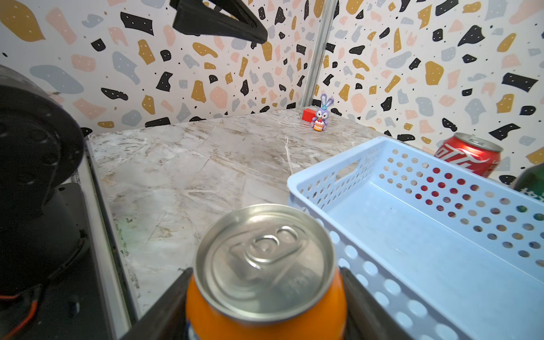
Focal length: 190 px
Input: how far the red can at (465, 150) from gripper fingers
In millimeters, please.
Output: Looks like 326 millimeters.
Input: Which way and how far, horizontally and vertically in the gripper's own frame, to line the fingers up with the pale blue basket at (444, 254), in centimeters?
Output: Move the gripper 22.3 centimeters to the right and 11.0 centimeters down.
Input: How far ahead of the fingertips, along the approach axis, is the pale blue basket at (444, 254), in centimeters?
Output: 11.1 centimeters in the pointing direction.
